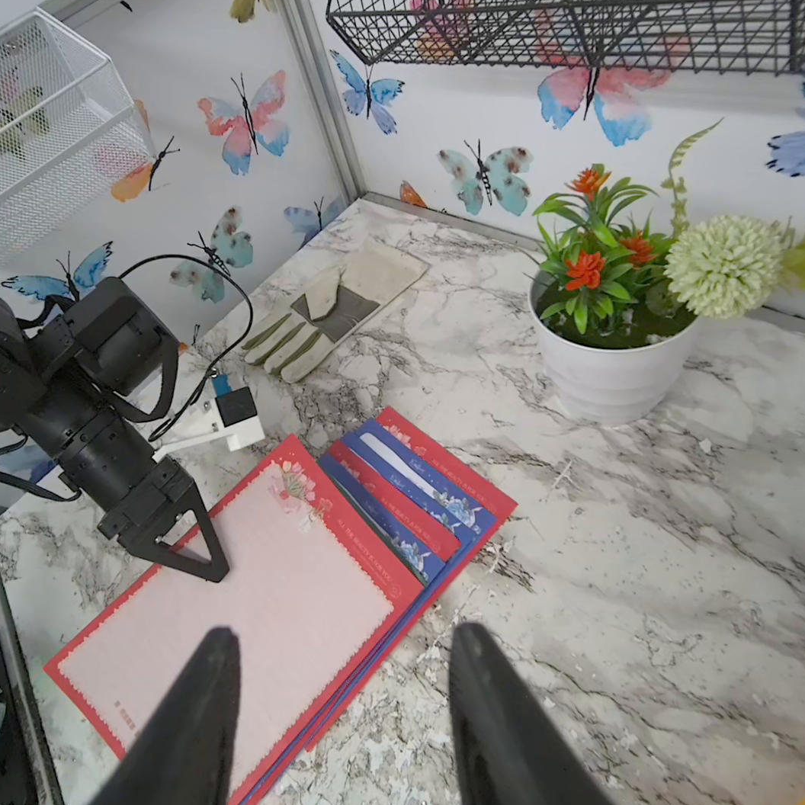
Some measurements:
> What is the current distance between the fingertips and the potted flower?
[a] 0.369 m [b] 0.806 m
a
